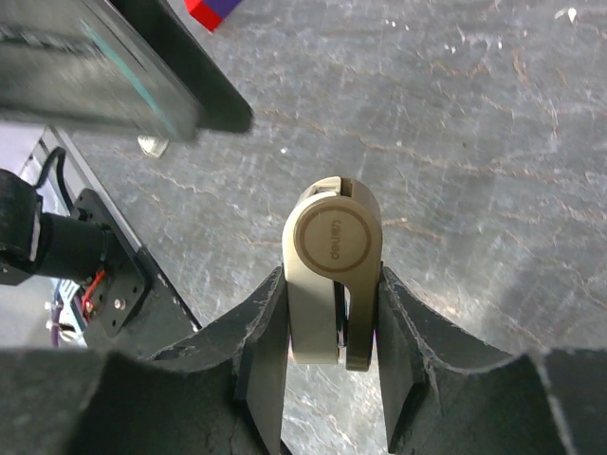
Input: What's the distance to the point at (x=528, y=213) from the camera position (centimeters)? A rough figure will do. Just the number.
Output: 22
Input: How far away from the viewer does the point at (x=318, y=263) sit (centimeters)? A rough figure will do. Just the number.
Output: 12
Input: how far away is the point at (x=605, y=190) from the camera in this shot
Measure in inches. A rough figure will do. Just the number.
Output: 8
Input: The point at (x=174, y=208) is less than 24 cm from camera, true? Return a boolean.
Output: False
